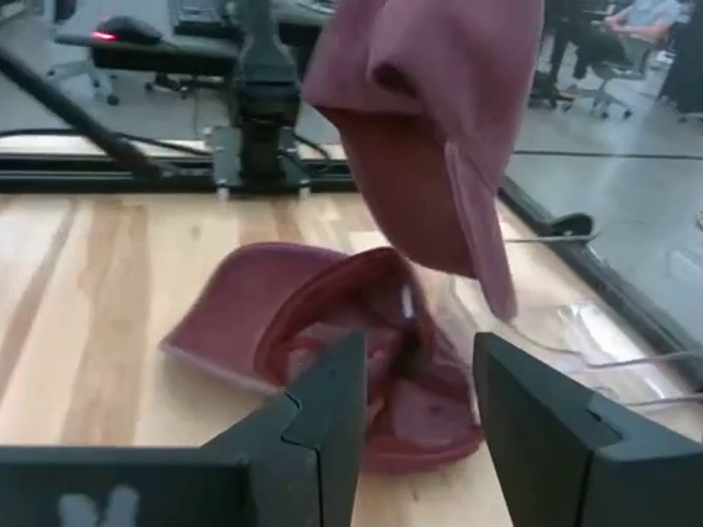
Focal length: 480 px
**Need depth of the point at [522, 286] from the camera.
[a] 54 cm [b] 34 cm**
a

**Need depth of the point at [428, 473] from the camera.
[a] 8 cm [b] 16 cm [c] 69 cm [d] 33 cm**
d

**Need depth of the point at [620, 311] from the camera.
[a] 52 cm [b] 95 cm [c] 173 cm [d] 316 cm**
a

